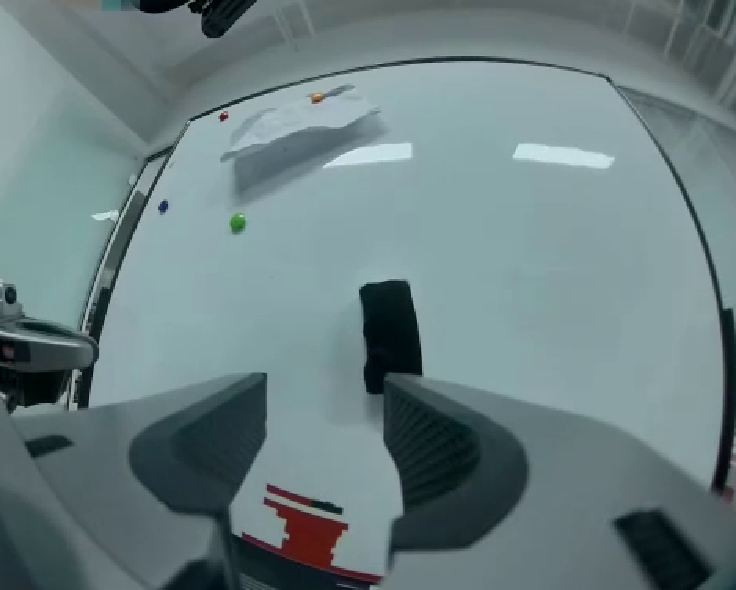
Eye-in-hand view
Which one is deeper in the image, the point at column 512, row 410 or the point at column 408, row 342?
a. the point at column 408, row 342
b. the point at column 512, row 410

a. the point at column 408, row 342

Is the point at column 311, row 209 further away from the camera than the point at column 198, row 72?
a. No
b. Yes

a. No

In this image, is the point at column 350, row 443 over 100 mm away from the camera?
a. Yes
b. No

a. Yes

Camera distance of the point at column 265, row 135?
a. 639 mm
b. 378 mm

b. 378 mm

is the point at column 115, row 371 further away than 200 mm from cam
a. No
b. Yes

b. Yes

